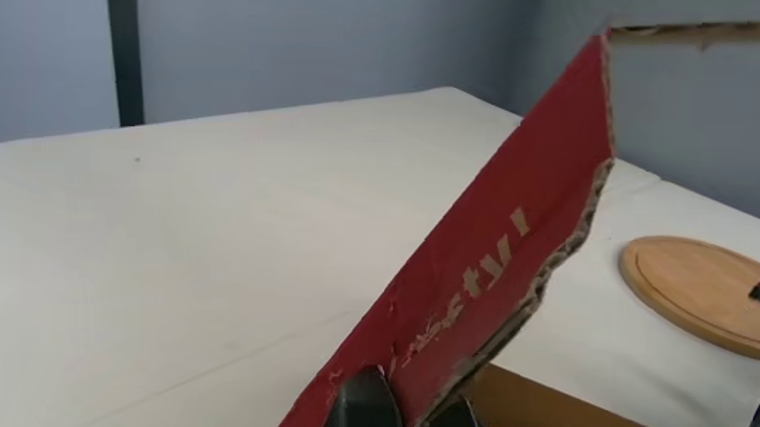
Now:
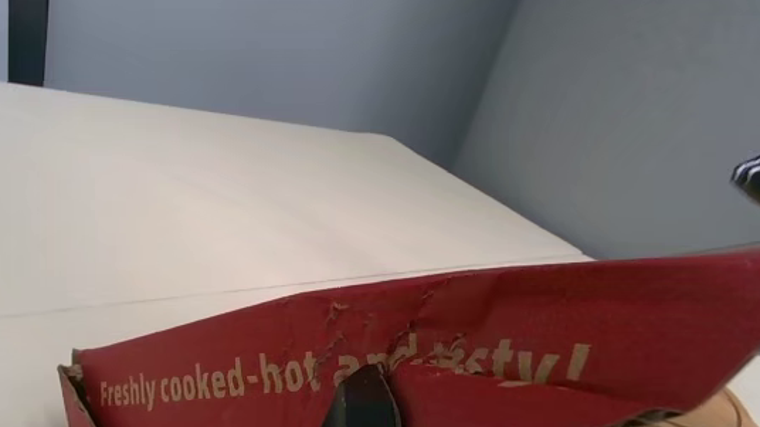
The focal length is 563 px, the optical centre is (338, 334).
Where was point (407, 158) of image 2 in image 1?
[479, 114]
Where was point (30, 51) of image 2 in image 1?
[130, 86]
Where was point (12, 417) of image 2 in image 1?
hidden
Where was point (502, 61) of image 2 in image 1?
out of view
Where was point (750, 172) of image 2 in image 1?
out of view
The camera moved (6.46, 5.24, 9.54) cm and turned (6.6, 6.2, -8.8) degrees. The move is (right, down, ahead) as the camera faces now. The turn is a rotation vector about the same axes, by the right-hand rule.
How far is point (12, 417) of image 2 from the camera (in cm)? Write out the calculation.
Match in image 1: hidden, so can't triangulate
Depth by eye ~ 22.5 cm
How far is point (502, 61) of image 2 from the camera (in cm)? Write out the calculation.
Match in image 1: out of view, so can't triangulate
Depth by eye ~ 90.4 cm
